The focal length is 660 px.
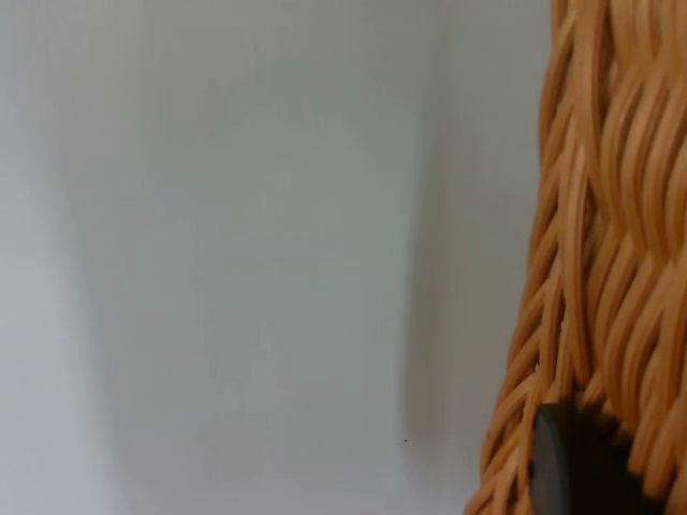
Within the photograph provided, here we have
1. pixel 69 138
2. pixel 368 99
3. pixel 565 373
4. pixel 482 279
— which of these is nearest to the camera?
pixel 565 373

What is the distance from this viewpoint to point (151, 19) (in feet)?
0.580

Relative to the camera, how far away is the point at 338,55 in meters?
0.204

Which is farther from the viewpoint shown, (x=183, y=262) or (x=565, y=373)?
(x=183, y=262)

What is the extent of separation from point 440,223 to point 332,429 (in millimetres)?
91

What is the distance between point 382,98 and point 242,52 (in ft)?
0.163

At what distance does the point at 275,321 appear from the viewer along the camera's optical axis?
0.229 m

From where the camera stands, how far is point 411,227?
0.241 meters

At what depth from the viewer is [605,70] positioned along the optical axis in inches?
4.60

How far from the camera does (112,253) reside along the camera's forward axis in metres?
0.195

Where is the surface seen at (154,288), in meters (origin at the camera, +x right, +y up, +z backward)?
(-0.060, -0.006, -0.205)

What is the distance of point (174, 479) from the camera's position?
235mm

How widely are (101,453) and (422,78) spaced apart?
0.163m

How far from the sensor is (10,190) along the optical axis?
0.177 metres

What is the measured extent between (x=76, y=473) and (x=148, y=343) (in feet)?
0.163

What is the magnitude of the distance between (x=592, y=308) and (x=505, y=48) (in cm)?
13.6

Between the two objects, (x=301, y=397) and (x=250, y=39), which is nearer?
(x=250, y=39)

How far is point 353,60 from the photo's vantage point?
0.678 ft

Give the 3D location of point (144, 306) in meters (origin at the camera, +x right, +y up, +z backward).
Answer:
(-0.063, -0.011, -0.206)

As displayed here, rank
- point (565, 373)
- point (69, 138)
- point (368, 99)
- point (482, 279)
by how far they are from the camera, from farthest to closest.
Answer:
1. point (482, 279)
2. point (368, 99)
3. point (69, 138)
4. point (565, 373)

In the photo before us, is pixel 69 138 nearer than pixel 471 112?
Yes

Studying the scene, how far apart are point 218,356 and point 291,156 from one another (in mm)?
72

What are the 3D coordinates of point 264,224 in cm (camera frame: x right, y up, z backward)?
(-2.7, 1.5, -21.4)
